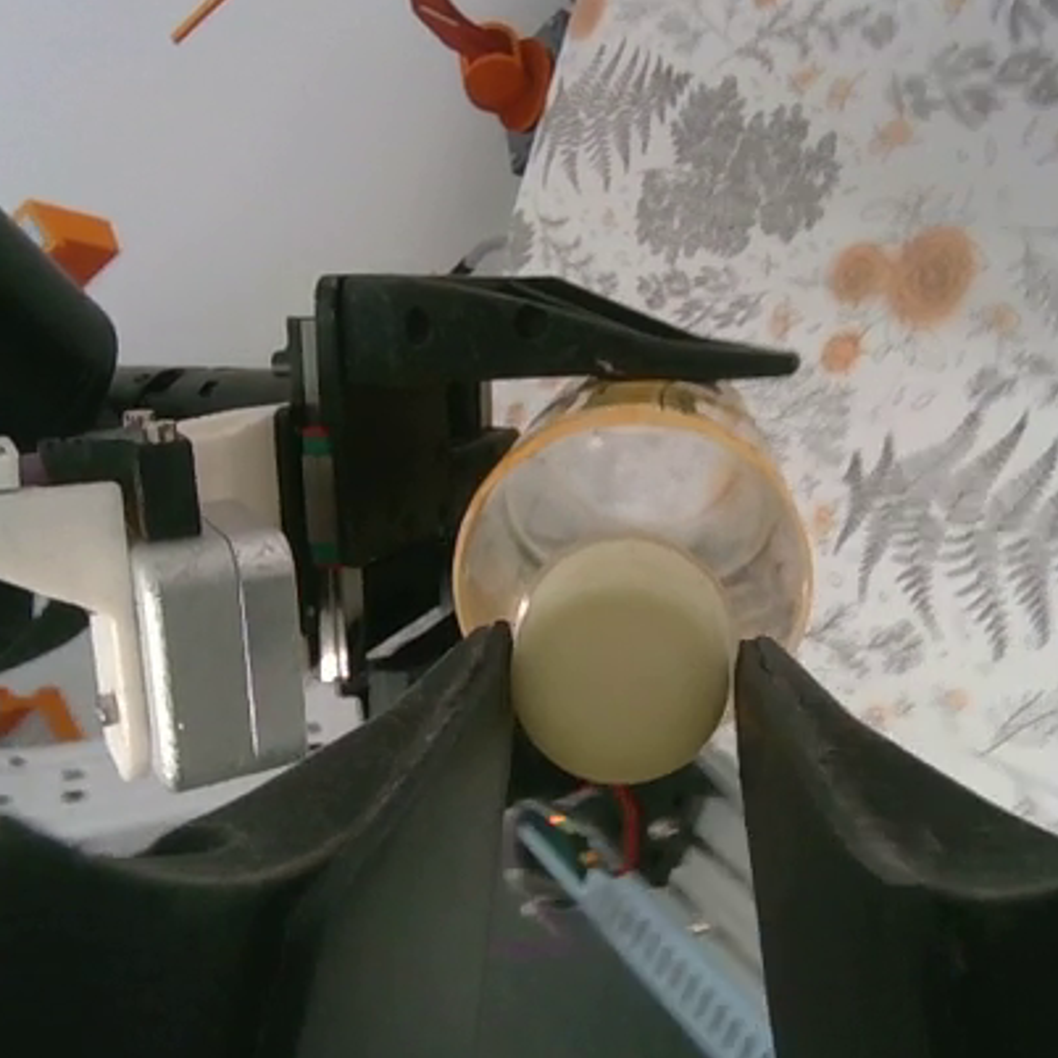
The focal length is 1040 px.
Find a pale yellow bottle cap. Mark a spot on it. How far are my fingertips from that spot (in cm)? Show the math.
Where the fingertips would meet: at (622, 650), depth ≈ 14.9 cm
Pale yellow bottle cap: at (625, 654), depth ≈ 14.4 cm
Ahead = object depth − fingertip depth = 14.4 − 14.9 = -0.5 cm
Right of the fingertips ≈ 0.0 cm
Down from the fingertips ≈ 0.0 cm
Total distance = √(ahead² + right² + down²) = √((-0.5)² + 0.0² + 0.0²) = 0.5 cm
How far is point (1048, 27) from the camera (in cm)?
43.5
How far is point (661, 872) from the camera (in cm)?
54.4
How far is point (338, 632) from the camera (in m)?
0.232
